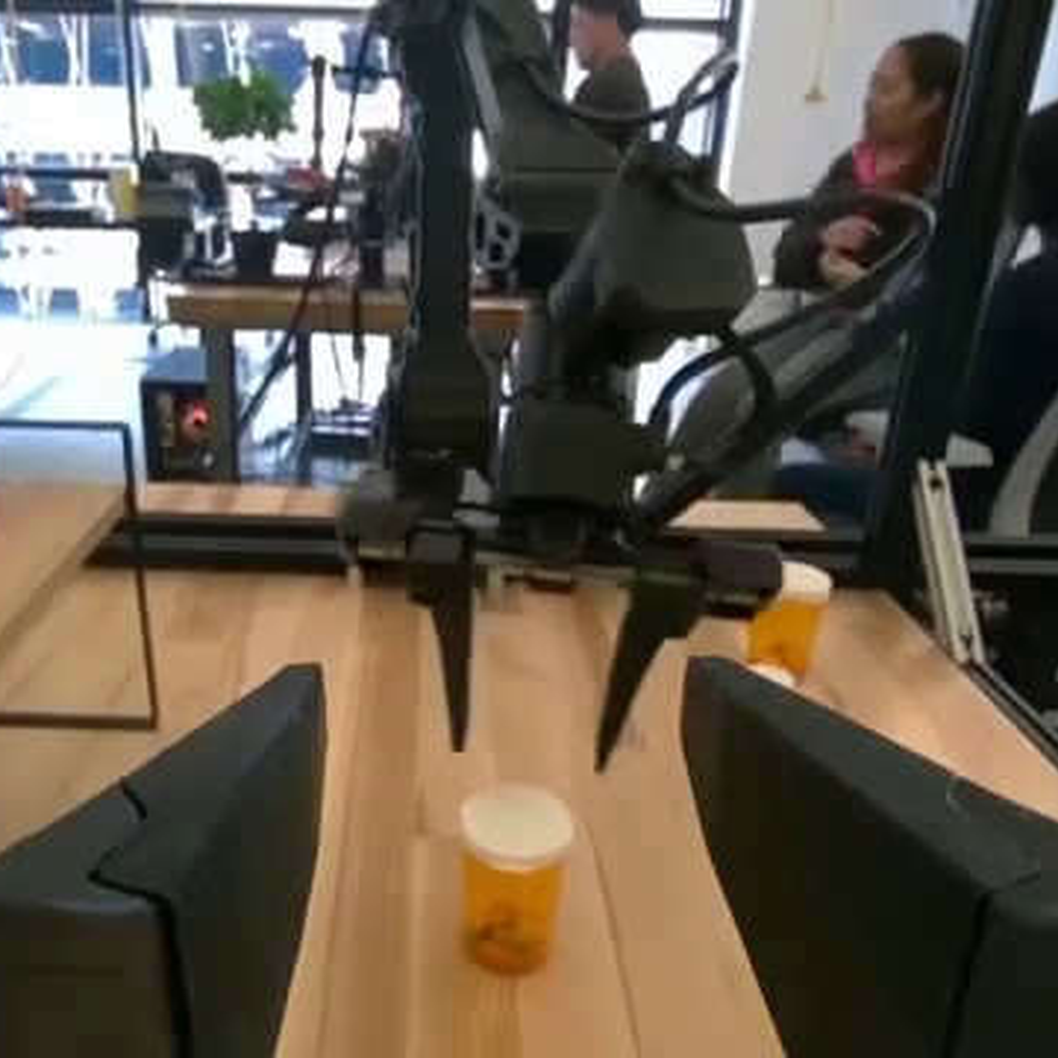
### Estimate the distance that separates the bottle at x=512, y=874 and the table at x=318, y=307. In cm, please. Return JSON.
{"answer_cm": 175.5}

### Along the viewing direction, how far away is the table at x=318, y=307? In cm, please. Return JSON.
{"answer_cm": 200.0}

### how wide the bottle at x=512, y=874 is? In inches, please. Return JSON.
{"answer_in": 1.6}

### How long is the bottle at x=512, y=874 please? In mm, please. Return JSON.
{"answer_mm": 78}

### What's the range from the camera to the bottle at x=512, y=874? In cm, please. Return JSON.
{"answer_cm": 37.5}

